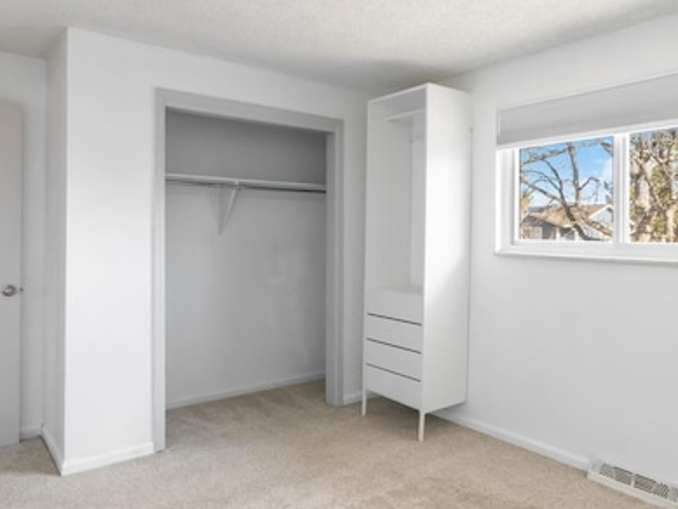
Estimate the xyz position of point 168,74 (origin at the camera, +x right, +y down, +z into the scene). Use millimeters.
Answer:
(-1024, -1099, 3475)

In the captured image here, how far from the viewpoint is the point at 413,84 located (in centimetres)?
411

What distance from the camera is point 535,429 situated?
3.29 metres

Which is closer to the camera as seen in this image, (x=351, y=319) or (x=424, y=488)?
(x=424, y=488)

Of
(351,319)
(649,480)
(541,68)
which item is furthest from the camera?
(351,319)

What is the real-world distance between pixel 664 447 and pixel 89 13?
363 centimetres

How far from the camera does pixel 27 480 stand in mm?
3126

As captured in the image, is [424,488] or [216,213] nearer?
[424,488]

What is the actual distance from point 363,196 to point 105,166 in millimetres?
1839

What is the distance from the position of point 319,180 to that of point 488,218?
1898 mm

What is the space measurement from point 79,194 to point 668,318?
3.20 meters

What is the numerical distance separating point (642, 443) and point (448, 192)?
1.82 meters

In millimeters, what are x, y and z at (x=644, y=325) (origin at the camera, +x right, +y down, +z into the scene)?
(1577, 365, 2721)

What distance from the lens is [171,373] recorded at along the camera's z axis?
171 inches

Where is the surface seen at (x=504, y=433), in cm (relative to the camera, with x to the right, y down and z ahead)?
(107, 114, 348)

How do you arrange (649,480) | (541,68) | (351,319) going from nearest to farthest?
(649,480) → (541,68) → (351,319)

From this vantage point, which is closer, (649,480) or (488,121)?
(649,480)

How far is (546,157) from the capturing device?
3381mm

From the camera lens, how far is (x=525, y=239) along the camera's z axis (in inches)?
138

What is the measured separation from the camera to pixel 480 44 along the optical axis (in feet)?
10.3

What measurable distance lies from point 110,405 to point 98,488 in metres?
0.49

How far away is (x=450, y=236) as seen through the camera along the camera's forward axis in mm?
3595

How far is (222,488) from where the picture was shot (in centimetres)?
293
